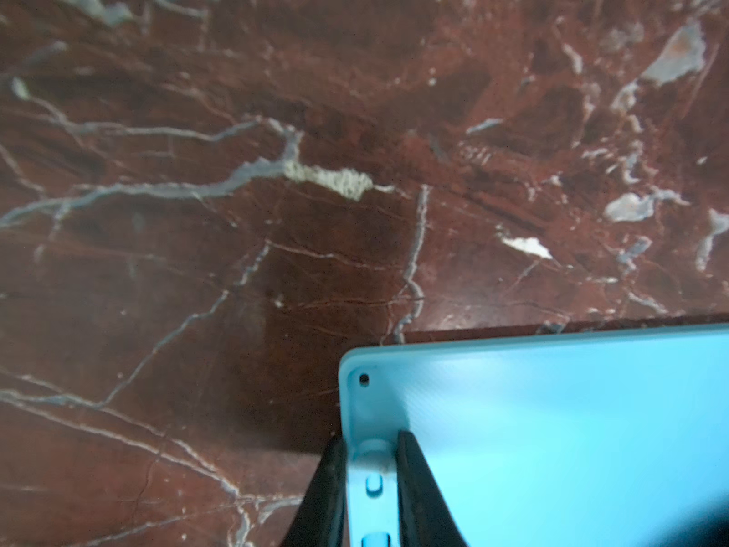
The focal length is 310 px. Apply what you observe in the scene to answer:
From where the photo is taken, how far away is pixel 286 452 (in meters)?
0.098

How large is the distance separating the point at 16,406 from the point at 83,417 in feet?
0.056

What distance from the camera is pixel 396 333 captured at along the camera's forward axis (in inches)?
3.41

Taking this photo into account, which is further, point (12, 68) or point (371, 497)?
point (371, 497)

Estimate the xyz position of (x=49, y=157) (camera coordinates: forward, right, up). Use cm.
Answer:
(6.9, -6.9, 2.4)

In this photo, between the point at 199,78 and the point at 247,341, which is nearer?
the point at 199,78

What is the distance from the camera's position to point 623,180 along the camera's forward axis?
0.250 feet

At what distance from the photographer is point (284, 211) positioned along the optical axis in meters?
0.075

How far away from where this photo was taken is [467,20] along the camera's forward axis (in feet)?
0.210

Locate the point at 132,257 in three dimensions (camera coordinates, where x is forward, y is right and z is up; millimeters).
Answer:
(77, -57, 4)

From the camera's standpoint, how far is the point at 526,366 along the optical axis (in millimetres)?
90

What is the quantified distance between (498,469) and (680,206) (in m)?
0.090

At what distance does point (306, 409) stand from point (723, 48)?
0.134 meters

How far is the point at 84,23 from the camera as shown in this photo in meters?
0.061

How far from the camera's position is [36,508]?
101 millimetres

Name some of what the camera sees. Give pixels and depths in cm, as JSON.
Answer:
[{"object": "drawing tablet", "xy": [597, 426], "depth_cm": 9.9}]

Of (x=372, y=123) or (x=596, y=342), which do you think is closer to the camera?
(x=372, y=123)
